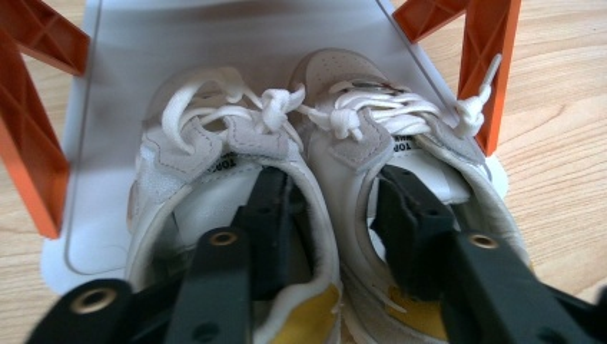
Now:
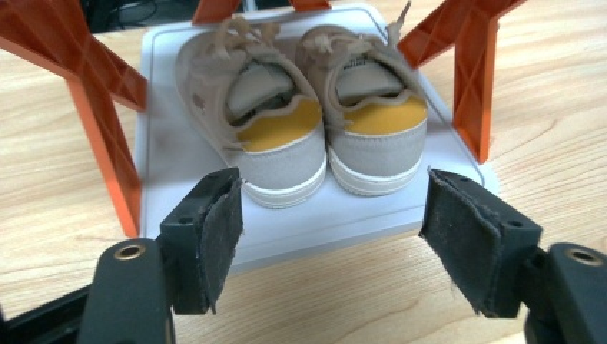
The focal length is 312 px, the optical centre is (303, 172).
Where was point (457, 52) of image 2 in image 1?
[468, 19]
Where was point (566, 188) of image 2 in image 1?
[576, 183]
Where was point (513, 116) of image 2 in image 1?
[518, 100]
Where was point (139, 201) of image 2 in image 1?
[65, 189]
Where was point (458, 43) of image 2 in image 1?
[470, 9]
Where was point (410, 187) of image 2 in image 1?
hidden
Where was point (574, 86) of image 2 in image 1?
[583, 69]
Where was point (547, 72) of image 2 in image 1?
[554, 52]
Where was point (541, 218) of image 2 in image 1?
[550, 216]
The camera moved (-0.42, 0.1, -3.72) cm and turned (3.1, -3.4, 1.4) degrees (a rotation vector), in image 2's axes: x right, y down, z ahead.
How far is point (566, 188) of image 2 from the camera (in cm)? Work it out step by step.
Same point in image 1: (576, 183)
Lens distortion: small
Corrected for the turn = (576, 183) rotated by (-3.1, 3.4, -1.4) degrees = (612, 194)
Disparity in x = 612 - 566 = 46 px
Pixels from centre = 612 - 303 = 309 px
Depth = (focal length * move right - pixels from centre * move ahead) / disparity = (312 * (-0.42) - 309 * (-3.72)) / 46 = (-131.04 - (-1149.48)) / 46 = 1018.44 / 46 = 22.1 cm
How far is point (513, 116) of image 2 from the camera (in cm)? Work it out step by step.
Same point in image 1: (518, 100)
Lens distortion: small
Corrected for the turn = (518, 100) rotated by (-3.1, 3.4, -1.4) degrees = (542, 109)
Disparity in x = 542 - 513 = 29 px
Pixels from centre = 542 - 303 = 239 px
Depth = (focal length * move right - pixels from centre * move ahead) / disparity = (312 * (-0.42) - 239 * (-3.72)) / 29 = (-131.04 - (-889.08)) / 29 = 758.04 / 29 = 26.1 cm
